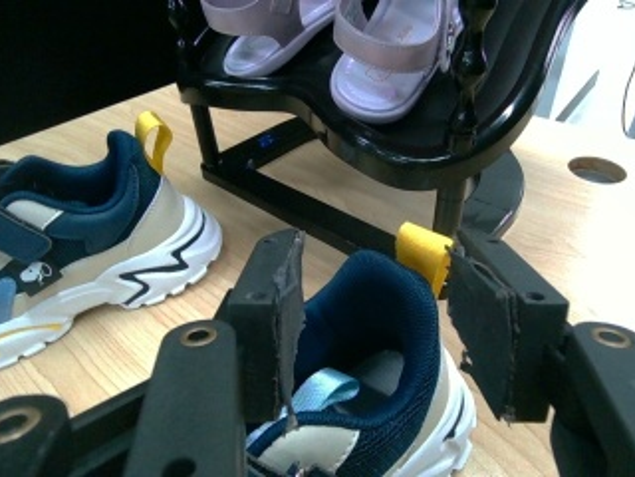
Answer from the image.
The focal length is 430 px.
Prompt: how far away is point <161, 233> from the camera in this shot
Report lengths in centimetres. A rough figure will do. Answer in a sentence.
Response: The depth of point <161, 233> is 29 centimetres.

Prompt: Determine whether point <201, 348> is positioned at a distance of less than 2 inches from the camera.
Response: No

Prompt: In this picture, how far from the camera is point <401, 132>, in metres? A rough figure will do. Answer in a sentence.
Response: The estimated depth of point <401, 132> from the camera is 0.24 metres.

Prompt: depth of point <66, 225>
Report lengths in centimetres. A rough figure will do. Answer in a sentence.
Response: Point <66, 225> appears at a camera distance of 25 centimetres.

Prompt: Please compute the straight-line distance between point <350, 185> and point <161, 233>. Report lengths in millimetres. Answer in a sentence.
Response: A straight line from point <350, 185> to point <161, 233> would be 178 millimetres long.

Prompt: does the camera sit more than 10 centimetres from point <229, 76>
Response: Yes

